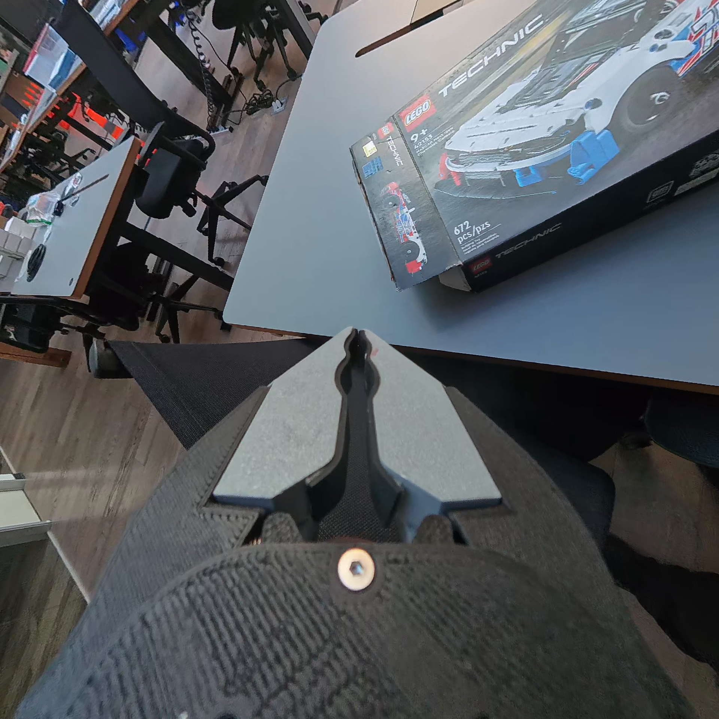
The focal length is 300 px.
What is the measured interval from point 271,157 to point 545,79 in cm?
230.1

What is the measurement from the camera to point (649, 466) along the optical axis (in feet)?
2.636

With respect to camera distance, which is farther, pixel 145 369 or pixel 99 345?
pixel 99 345

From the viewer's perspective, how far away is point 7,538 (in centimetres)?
231.1

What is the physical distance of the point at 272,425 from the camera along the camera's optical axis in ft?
0.269

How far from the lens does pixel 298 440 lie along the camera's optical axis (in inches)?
3.05

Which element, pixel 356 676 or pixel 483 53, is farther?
pixel 483 53

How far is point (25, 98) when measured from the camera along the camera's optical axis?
10.640 feet

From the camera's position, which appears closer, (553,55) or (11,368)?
(553,55)

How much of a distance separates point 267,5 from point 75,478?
147.12 inches

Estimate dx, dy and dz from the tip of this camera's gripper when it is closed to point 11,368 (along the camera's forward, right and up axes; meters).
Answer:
(4.177, -4.995, -0.141)

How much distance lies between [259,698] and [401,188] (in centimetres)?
41.2

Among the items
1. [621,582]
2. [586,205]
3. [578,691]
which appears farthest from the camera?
[621,582]

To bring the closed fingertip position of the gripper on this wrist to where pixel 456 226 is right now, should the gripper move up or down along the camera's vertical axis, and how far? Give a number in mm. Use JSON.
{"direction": "up", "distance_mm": 123}

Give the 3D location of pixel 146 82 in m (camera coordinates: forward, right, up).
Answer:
(4.097, -2.886, 3.761)

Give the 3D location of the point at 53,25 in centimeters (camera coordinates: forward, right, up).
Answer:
(138.9, -140.9, 153.9)

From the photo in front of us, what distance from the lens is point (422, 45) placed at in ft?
1.690

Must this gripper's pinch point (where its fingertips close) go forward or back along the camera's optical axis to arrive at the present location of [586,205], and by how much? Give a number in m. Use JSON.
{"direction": "forward", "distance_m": 0.112}

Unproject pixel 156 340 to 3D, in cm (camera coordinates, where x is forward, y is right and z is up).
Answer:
(227.5, -152.9, 14.0)

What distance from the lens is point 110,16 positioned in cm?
186.6

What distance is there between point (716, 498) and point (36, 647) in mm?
3882

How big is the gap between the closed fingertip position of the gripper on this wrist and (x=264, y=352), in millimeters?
290

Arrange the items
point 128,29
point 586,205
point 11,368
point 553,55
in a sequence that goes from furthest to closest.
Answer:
point 11,368 → point 128,29 → point 553,55 → point 586,205

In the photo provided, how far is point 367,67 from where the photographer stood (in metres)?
0.582

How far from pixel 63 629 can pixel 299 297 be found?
310.8 centimetres

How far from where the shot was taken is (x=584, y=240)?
0.306m

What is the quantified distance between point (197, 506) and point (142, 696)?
0.093 ft
